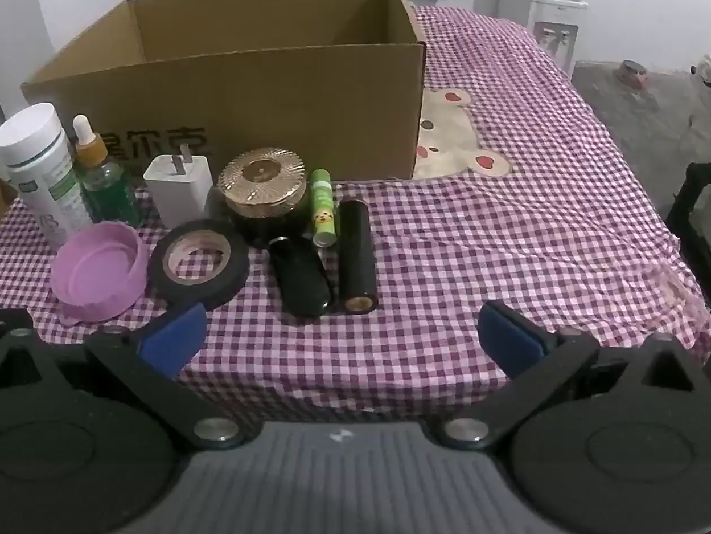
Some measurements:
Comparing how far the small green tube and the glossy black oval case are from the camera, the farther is the small green tube.
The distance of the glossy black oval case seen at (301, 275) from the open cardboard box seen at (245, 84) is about 5 inches.
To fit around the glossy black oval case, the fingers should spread 1 inch.
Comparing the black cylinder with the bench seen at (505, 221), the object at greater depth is the bench.
